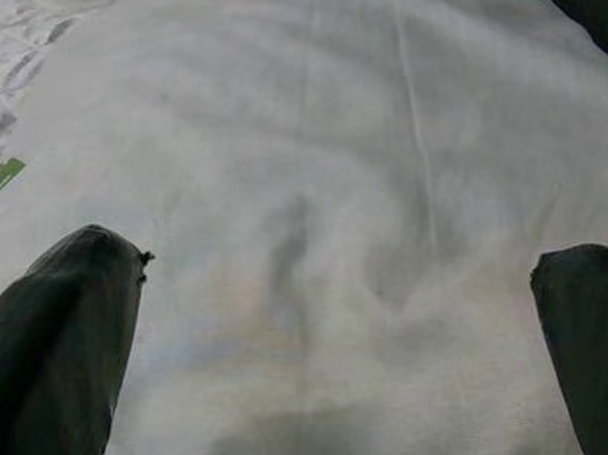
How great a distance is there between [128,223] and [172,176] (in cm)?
2.0

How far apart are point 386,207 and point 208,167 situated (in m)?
0.058

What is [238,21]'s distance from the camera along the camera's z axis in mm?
249

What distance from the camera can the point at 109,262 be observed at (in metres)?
0.089

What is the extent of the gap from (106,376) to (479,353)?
7.6cm

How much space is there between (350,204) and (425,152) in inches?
1.16

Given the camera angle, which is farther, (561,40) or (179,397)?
(561,40)

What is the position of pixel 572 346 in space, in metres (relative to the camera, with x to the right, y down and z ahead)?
(0.042, 0.019, 0.094)

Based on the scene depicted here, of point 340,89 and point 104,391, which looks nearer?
point 104,391

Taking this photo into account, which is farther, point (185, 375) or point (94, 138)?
point (94, 138)

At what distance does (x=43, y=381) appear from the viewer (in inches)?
2.50

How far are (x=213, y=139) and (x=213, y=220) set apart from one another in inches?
1.38

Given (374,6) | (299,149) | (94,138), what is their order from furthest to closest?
(374,6) > (94,138) > (299,149)

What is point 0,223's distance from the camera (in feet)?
0.666

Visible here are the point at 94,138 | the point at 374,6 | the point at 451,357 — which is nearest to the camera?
the point at 451,357

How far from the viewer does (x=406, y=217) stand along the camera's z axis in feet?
0.507

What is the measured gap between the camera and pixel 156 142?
19.8 cm

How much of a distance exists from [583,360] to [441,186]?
0.078 m

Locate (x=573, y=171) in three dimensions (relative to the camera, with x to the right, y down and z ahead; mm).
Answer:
(73, -15, 164)

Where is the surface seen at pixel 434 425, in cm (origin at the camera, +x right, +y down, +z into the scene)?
(2.6, 4.0, 12.0)

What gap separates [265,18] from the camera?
0.812 ft

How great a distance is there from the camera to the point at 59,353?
67 millimetres

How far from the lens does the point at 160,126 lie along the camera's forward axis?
0.203 meters
